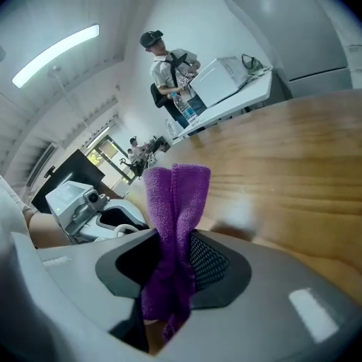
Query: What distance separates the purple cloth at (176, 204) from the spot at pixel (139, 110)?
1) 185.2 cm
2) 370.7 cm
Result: 2
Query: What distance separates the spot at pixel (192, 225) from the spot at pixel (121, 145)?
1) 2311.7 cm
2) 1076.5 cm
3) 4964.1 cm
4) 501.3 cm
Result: 4
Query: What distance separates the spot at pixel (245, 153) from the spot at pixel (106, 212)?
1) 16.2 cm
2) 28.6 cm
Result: 2
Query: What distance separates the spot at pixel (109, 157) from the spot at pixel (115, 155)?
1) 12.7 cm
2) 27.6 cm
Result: 2
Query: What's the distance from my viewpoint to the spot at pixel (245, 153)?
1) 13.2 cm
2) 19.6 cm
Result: 2
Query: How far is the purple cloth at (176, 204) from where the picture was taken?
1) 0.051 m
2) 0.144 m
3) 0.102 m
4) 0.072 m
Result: 3
